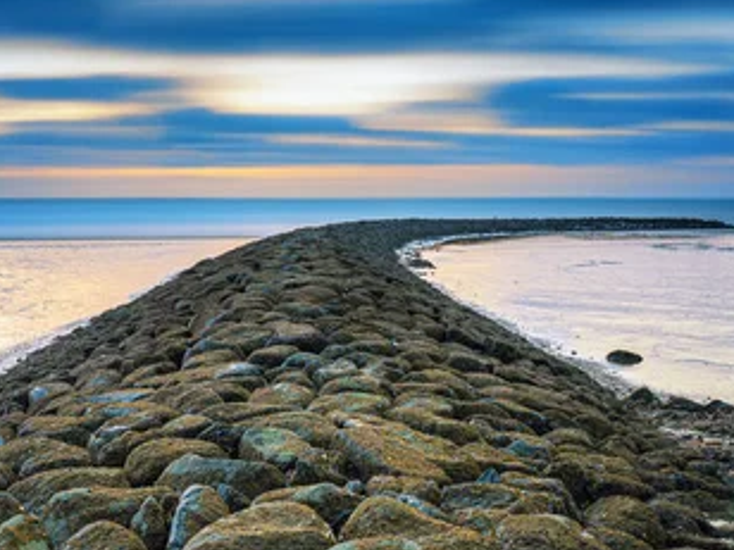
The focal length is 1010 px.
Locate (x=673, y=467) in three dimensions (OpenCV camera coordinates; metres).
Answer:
(2.14, 1.35, 7.14)

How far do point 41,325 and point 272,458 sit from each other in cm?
1376

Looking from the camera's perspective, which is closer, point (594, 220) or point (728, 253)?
point (728, 253)

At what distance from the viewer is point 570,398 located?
331 inches

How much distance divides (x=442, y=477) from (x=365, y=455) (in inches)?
15.7

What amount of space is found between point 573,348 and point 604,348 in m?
0.43

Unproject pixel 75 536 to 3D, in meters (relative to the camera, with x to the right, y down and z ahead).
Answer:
(-1.26, 1.13, 4.25)

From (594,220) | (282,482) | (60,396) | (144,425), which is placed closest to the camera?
(282,482)

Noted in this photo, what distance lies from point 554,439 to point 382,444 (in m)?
1.78

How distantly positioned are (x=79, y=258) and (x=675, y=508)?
109ft

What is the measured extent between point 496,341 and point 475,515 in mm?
5765

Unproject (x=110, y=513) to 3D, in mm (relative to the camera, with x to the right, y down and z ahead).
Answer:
(-1183, 1100, 4554)

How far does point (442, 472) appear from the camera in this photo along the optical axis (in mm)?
5128

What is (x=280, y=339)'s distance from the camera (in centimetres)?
824

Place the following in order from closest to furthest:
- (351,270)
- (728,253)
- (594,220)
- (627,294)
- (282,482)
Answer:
1. (282,482)
2. (351,270)
3. (627,294)
4. (728,253)
5. (594,220)

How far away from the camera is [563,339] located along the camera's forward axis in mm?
15545

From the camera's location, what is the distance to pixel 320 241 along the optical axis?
21.8 metres

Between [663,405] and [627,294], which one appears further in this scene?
[627,294]

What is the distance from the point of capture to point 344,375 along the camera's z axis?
7.03 metres

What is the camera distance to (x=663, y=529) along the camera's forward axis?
5.21 metres

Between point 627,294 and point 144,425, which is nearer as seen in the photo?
point 144,425

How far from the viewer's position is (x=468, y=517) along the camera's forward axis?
4515mm

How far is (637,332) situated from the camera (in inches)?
637
